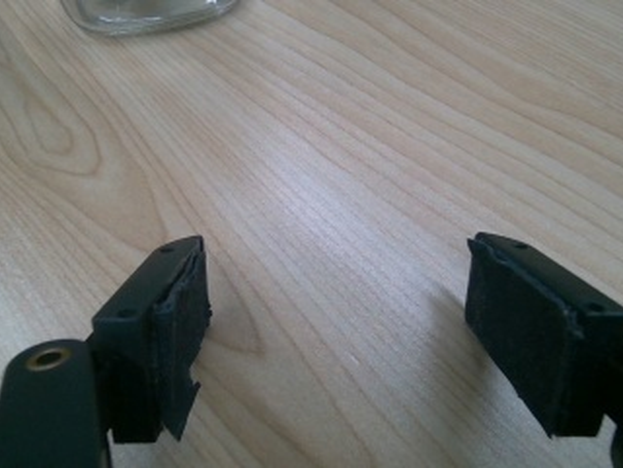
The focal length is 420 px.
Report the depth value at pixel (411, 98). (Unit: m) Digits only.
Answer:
0.147
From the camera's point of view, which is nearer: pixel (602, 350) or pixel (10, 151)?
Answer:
pixel (602, 350)
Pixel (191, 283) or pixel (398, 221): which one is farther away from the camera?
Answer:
pixel (398, 221)
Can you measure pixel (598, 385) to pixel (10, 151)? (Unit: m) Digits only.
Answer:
0.162
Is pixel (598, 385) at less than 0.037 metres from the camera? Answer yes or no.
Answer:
no
